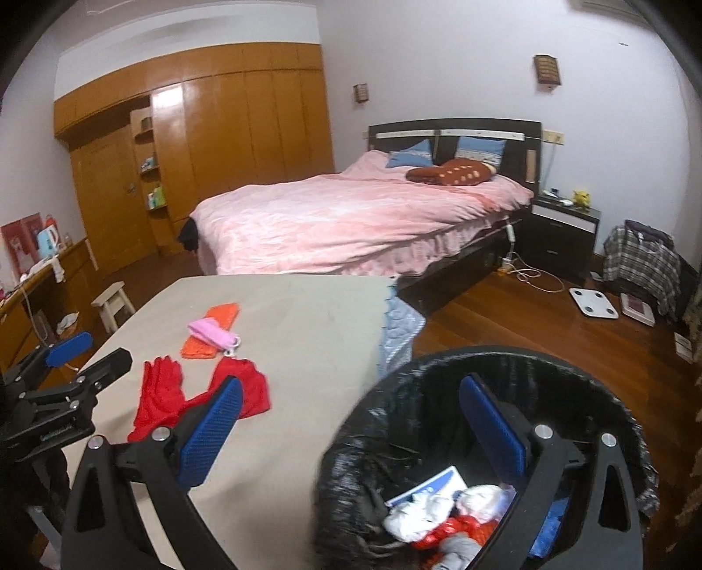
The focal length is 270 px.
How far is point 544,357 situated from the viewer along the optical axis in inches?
10.48

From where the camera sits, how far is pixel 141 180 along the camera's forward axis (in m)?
2.281

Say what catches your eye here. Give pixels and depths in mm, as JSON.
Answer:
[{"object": "trash bin", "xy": [438, 394], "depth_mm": 293}]

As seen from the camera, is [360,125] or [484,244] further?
[360,125]

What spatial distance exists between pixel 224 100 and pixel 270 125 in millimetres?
710

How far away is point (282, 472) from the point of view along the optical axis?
209 mm

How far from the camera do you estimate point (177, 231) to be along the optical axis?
263.7 cm

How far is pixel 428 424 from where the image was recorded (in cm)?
29.4

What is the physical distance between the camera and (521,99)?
1302mm

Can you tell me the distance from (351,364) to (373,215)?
0.714 metres

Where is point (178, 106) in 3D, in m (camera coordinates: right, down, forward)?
(-1.958, -2.184, 1.974)

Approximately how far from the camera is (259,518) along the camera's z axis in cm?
16.5

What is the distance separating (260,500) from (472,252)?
4.390ft

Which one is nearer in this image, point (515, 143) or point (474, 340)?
point (474, 340)

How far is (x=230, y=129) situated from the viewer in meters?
2.509

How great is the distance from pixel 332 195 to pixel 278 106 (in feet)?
8.326

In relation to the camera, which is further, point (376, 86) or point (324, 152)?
point (324, 152)

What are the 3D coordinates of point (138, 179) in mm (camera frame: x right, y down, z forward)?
(-2687, -1508, 2361)
